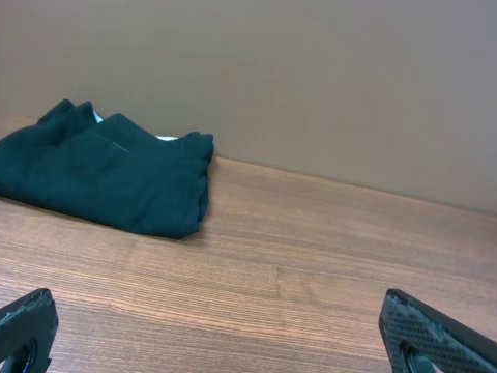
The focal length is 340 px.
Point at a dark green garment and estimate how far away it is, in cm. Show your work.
Location: (94, 171)
Edge pixels: (2, 138), (207, 193)
Span in pixels = sqrt((207 - 2)^2 + (193 - 138)^2) = 212 px
Real span ≈ 27.5 cm
Depth = focal length * real span / span in pixels = 340 * 27.5 / 212 = 44.1 cm
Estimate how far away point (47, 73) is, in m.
0.567
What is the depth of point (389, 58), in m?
0.538
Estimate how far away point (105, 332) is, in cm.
27.5
